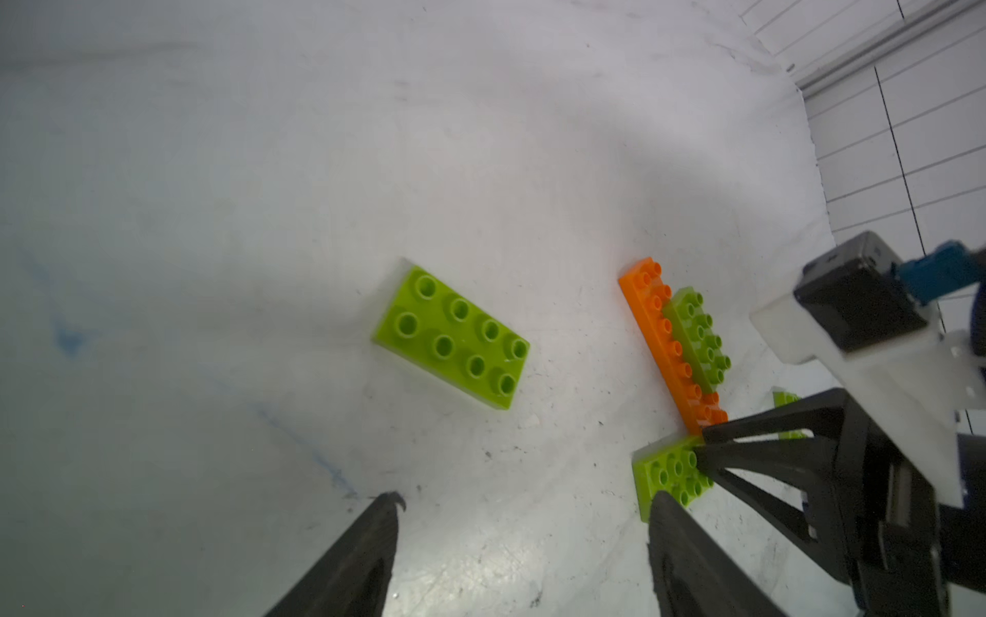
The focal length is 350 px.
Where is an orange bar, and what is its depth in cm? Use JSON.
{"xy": [645, 290], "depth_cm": 22.6}
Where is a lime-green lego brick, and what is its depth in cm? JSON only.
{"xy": [436, 328], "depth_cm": 13.8}
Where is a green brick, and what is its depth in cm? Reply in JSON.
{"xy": [693, 332], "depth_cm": 22.9}
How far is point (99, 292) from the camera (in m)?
0.093
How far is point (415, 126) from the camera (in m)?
0.160
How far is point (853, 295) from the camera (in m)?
0.126
